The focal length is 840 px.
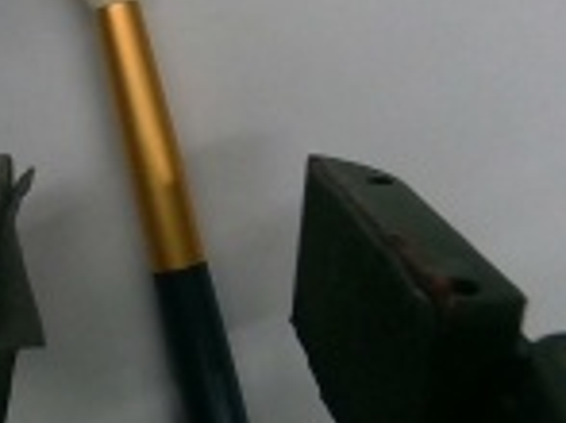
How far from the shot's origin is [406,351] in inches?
3.01

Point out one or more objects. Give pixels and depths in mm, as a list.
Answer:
- paintbrush (167, 224): 110 mm

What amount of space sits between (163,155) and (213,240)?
0.014 m

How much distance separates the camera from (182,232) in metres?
0.110

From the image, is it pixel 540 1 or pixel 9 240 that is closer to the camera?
pixel 9 240

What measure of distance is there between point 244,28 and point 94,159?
2.7 cm

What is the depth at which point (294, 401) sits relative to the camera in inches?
4.72

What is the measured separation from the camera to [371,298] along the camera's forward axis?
8.2 cm

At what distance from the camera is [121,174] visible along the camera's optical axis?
0.113 metres

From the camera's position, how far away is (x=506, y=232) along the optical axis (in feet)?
0.412

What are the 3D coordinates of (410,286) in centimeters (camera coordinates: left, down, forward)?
(-1.0, 0.6, 7.6)

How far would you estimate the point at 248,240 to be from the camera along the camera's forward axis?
0.384ft

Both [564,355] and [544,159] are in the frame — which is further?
[544,159]

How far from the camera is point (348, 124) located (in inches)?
4.72

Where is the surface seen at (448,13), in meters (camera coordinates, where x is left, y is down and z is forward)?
(-0.022, -0.027, 0.122)

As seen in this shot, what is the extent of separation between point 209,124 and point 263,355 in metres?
0.033

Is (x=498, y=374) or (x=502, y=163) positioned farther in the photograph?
(x=502, y=163)

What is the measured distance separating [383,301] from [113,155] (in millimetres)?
48
